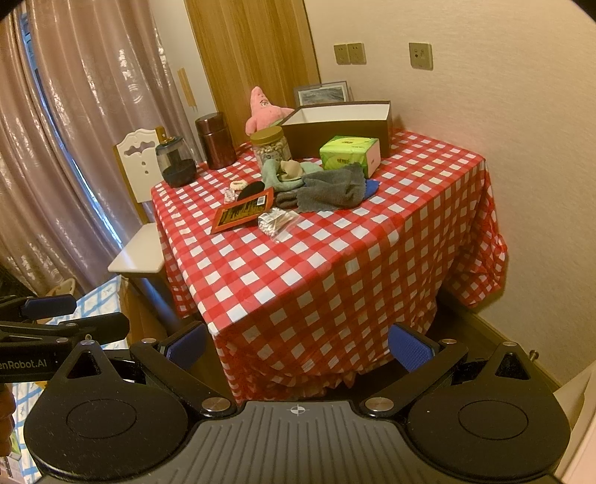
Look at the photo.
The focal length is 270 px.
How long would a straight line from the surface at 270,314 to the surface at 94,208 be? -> Roughly 175.2 centimetres.
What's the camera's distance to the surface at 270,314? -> Approximately 46.0 centimetres.
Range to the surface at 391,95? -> 84.9 centimetres or so.
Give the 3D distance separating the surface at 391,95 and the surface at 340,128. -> Around 33.5 centimetres.
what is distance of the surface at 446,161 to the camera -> Looks like 67.6 centimetres.
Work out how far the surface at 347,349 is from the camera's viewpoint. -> Its depth is about 62.9 centimetres.
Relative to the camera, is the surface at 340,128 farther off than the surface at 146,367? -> yes
